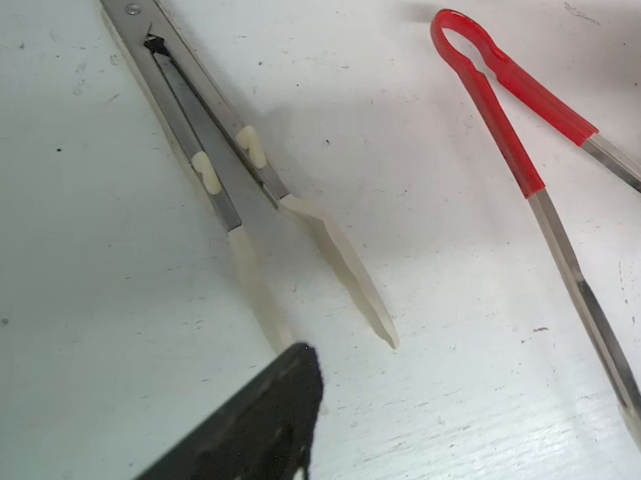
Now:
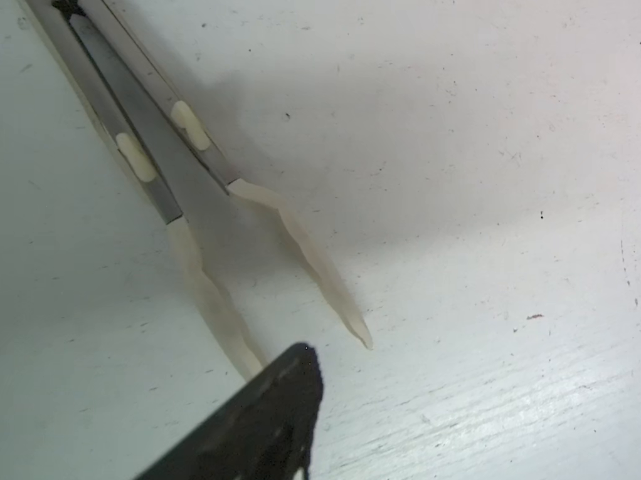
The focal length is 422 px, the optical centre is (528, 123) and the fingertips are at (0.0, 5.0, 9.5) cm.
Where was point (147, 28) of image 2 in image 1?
[214, 65]
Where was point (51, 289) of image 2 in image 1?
[125, 287]
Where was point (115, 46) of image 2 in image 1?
[192, 80]
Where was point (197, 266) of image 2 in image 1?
[252, 269]
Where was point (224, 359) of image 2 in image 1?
[269, 355]
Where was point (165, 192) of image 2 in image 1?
[228, 203]
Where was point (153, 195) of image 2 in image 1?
[217, 206]
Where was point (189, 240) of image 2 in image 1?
[247, 246]
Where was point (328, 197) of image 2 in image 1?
[360, 214]
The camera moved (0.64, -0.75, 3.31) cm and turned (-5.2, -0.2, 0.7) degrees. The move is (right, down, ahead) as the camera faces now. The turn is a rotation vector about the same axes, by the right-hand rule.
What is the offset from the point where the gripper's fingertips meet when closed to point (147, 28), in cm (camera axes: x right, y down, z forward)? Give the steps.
Same point in image 1: (214, 65)
Lens distortion: small
Corrected for the turn = (214, 65) rotated by (5.2, 0.2, -0.7) degrees = (210, 30)
Disparity in x = 210 - 147 = 63 px
Pixels from centre = 210 - 528 = -318 px
Depth = (focal length * move right - pixels from centre * move ahead) / disparity = (422 * 0.64 - (-318) * 3.31) / 63 = (270.08 - (-1052.58)) / 63 = 1322.66 / 63 = 21.0 cm
Right of the camera ≈ -19.0 cm
Down from the camera ≈ -4.5 cm
From the fingertips = (right, down, depth) - fingertips = (-19.0, -4.5, 21.0) - (0.0, 5.0, 9.5) = (-19.0, -9.5, 11.5) cm
Is that point where the fingertips would close? no
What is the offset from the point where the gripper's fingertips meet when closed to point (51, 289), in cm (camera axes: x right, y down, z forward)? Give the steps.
Same point in image 1: (125, 287)
Lens distortion: small
Corrected for the turn = (125, 287) rotated by (5.2, 0.2, -0.7) degrees = (142, 249)
Disparity in x = 142 - 51 = 91 px
Pixels from centre = 142 - 528 = -386 px
Depth = (focal length * move right - pixels from centre * move ahead) / disparity = (422 * 0.64 - (-386) * 3.31) / 91 = (270.08 - (-1277.66)) / 91 = 1547.74 / 91 = 17.0 cm
Right of the camera ≈ -19.3 cm
Down from the camera ≈ 6.3 cm
From the fingertips = (right, down, depth) - fingertips = (-19.3, 6.3, 17.0) - (0.0, 5.0, 9.5) = (-19.3, 1.3, 7.5) cm
Is that point where the fingertips would close? no
